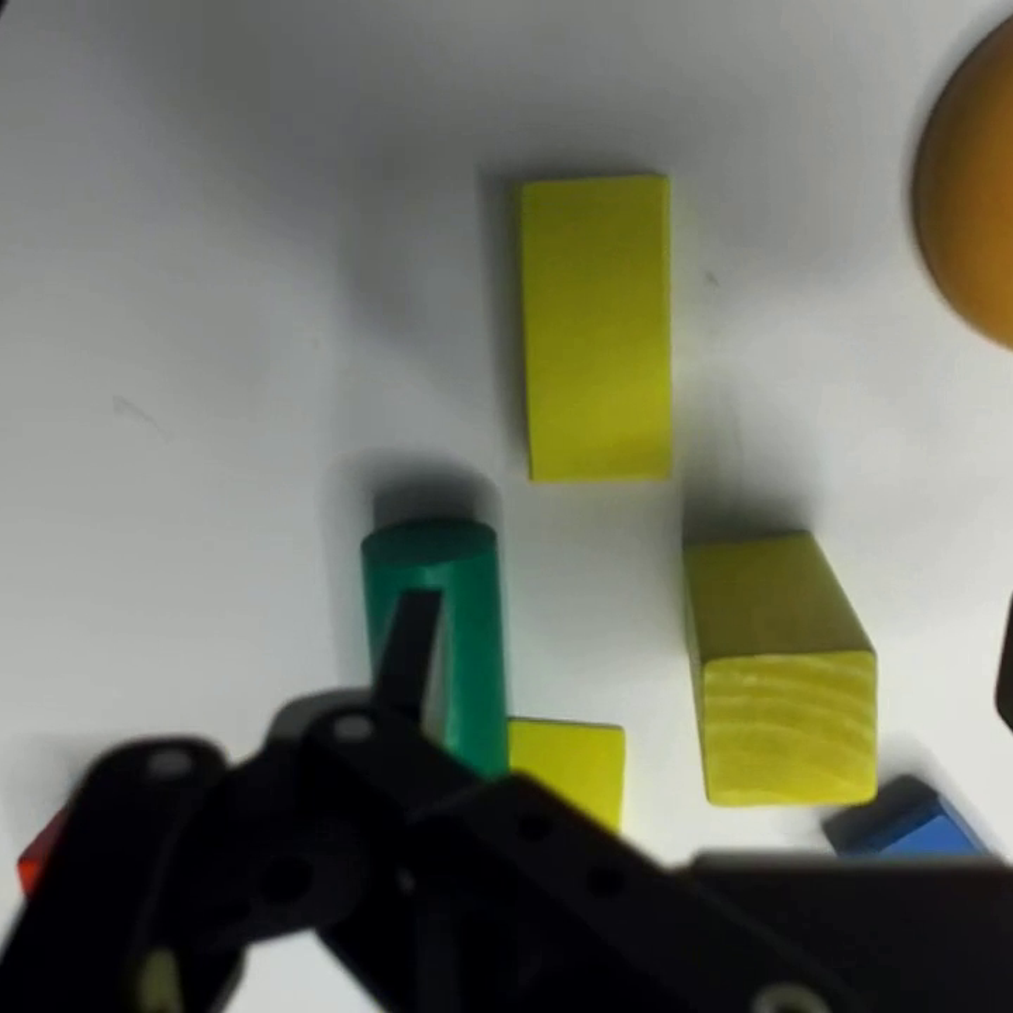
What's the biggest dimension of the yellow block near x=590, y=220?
5.4 centimetres

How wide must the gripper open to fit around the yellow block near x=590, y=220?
2.6 centimetres

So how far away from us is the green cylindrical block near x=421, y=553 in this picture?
19.9 centimetres

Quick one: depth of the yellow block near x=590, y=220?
18.0 centimetres

